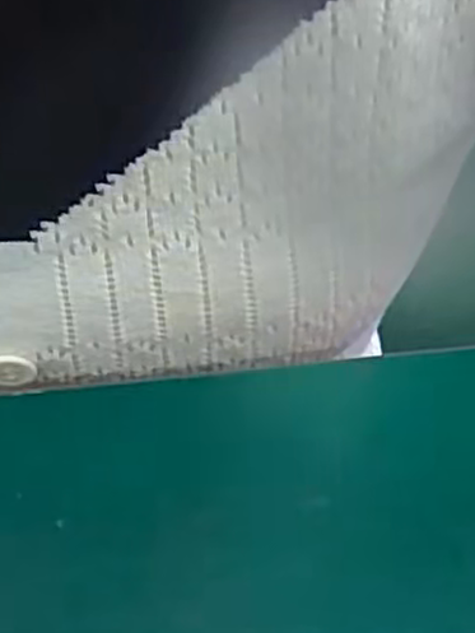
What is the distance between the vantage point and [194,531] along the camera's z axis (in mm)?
193

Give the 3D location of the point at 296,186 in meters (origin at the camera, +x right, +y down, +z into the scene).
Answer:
(0.015, -0.032, 0.232)

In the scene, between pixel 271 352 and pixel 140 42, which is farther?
pixel 271 352

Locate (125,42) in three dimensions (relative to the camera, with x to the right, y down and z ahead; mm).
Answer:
(-26, -62, 211)

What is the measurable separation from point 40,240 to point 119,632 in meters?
0.10

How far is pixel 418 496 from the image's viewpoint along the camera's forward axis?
20.2 centimetres

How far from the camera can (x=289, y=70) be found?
21.6 centimetres

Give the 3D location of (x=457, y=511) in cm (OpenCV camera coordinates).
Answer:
(5.0, 4.4, 20.0)

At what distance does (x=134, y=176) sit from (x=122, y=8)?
39 millimetres

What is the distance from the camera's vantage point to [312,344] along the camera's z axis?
26.7 cm

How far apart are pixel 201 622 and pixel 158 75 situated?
0.411 ft

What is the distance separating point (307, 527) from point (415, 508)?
2.5 cm

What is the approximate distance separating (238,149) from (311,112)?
19 millimetres

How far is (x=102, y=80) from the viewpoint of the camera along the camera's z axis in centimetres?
21.4

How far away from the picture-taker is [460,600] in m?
0.18

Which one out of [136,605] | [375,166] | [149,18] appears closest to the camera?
[136,605]

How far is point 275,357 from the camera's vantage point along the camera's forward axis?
264mm

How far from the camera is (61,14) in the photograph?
207 mm

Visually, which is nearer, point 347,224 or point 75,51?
point 75,51

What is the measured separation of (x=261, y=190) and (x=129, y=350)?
59 millimetres

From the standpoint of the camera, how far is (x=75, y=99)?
214 mm

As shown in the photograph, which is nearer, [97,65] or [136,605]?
[136,605]

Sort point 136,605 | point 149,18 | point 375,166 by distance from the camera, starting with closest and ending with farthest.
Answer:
point 136,605, point 149,18, point 375,166
